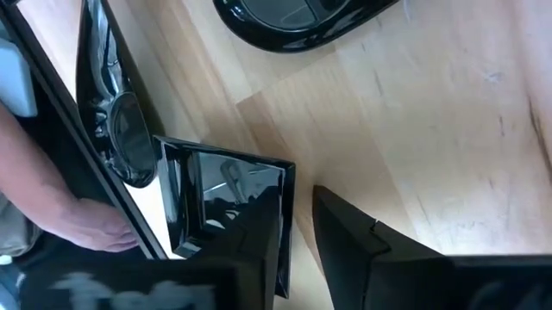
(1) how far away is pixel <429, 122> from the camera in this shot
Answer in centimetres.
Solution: Pixel <429, 122> appears at a camera distance of 8.4 cm.
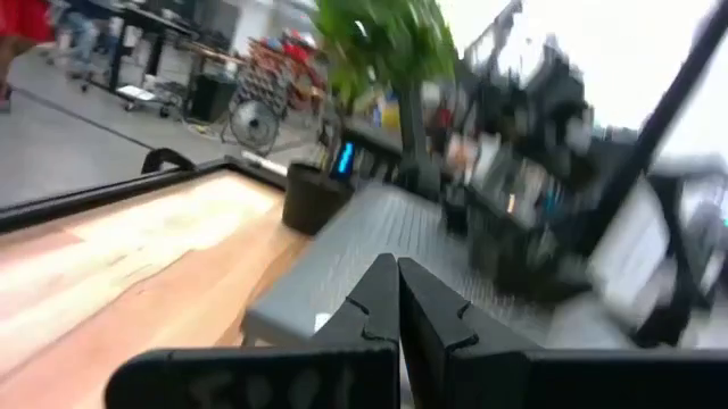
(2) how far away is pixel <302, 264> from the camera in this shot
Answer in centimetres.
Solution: Pixel <302, 264> appears at a camera distance of 18.6 cm.
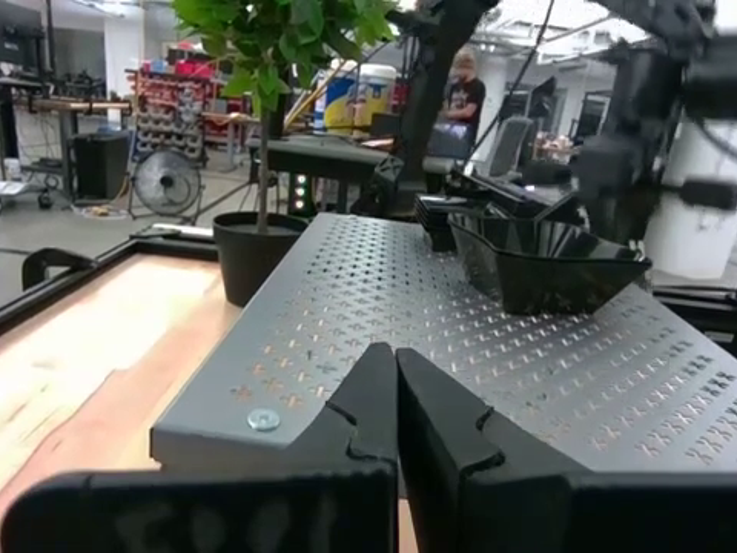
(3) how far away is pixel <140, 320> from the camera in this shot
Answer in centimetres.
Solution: Pixel <140, 320> appears at a camera distance of 53.2 cm.
